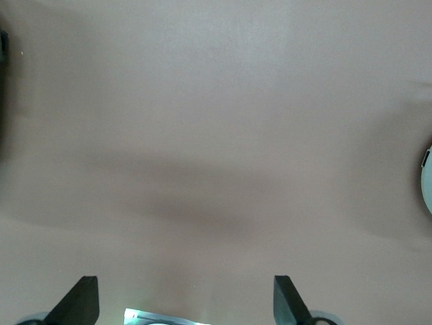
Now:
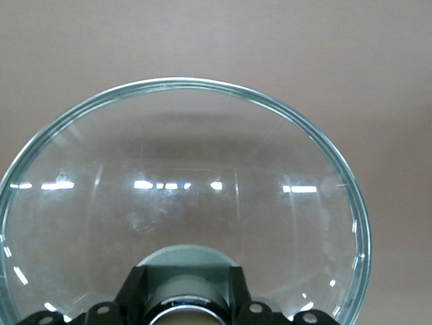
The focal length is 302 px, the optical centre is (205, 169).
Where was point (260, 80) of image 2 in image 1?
[301, 65]
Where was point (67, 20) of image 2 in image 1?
[190, 9]
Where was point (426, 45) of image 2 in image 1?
[410, 59]
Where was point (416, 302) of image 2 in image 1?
[381, 238]
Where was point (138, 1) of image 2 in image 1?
[236, 4]
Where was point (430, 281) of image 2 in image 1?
[393, 224]
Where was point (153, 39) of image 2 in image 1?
[240, 29]
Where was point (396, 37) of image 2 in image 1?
[392, 51]
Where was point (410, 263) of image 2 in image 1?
[381, 208]
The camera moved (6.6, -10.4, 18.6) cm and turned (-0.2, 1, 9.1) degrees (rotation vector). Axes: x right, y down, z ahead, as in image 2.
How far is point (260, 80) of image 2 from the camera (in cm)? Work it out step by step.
In image 1: (301, 65)
Lens distortion: small
With the camera's turn undone = (301, 65) rotated by (0.2, -1, -9.1) degrees = (278, 51)
Disparity in y = 51 - 80 = -29 px
Pixels from centre = 51 - 169 = -118 px
Depth = (focal length * move down - pixels from centre * move ahead) / disparity = (302 * (-10.4) - (-118) * 18.6) / (-29) = (-3140.8 - (-2194.8)) / (-29) = -946 / (-29) = 32.6 cm
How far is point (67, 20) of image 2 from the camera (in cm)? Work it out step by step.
In image 1: (190, 9)
Lens distortion: small
With the camera's turn undone = (190, 9) rotated by (0.2, -1, -9.1) degrees = (159, 12)
Disparity in x = 159 - 67 = 92 px
Pixels from centre = 159 - 205 = -46 px
Depth = (focal length * move right - pixels from centre * move ahead) / disparity = (302 * 6.6 - (-46) * 18.6) / 92 = (1993.2 - (-855.6)) / 92 = 2848.8 / 92 = 31.0 cm
